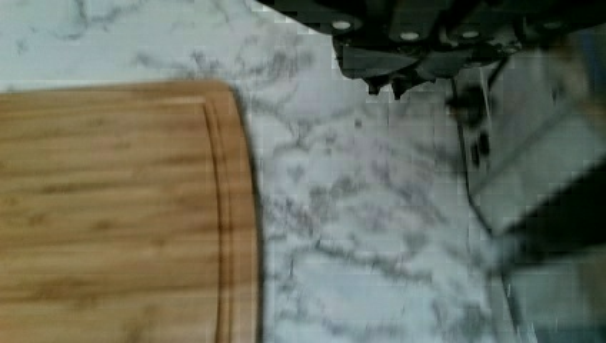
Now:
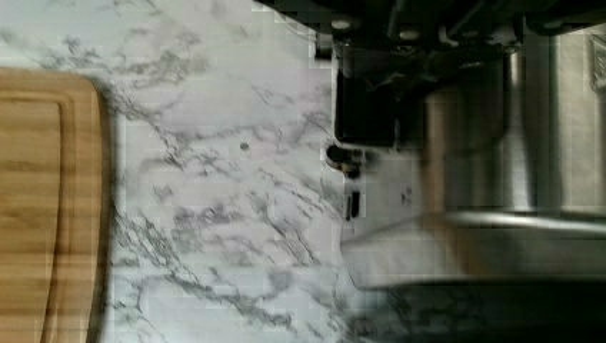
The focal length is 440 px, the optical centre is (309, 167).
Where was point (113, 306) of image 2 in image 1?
[271, 278]
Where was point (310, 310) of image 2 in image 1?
[448, 265]
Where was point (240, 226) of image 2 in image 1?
[368, 194]
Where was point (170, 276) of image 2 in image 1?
[315, 247]
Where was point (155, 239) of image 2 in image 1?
[296, 214]
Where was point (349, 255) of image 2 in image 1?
[485, 199]
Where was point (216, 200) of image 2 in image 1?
[343, 174]
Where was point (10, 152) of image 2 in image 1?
[168, 150]
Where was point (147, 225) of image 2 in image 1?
[287, 203]
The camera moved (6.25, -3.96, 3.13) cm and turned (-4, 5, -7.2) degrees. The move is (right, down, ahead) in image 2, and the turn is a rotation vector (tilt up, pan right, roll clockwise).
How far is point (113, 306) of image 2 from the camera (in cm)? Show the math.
Match in image 1: (271, 278)
Lens distortion: small
Corrected for the turn = (271, 278) rotated by (4, -5, 7.2) degrees = (221, 239)
Parallax in x = 221 - 113 = 108 px
Pixels from centre = 221 - 309 = -88 px
Depth = (focal length · move right - pixels from centre · move ahead) / parallax = (440 · 6.25 - (-88) · 3.13) / 108 = (2750 - (-275.44)) / 108 = 3025.44 / 108 = 28.0 cm
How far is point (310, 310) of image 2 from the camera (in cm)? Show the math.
Match in image 1: (448, 265)
Lens distortion: small
Corrected for the turn = (448, 265) rotated by (4, -5, 7.2) degrees = (394, 245)
Parallax in x = 394 - 310 = 84 px
Pixels from centre = 394 - 309 = 85 px
Depth = (focal length · move right - pixels from centre · move ahead) / parallax = (440 · 6.25 - 85 · 3.13) / 84 = (2750 - 266.05) / 84 = 2483.95 / 84 = 29.6 cm
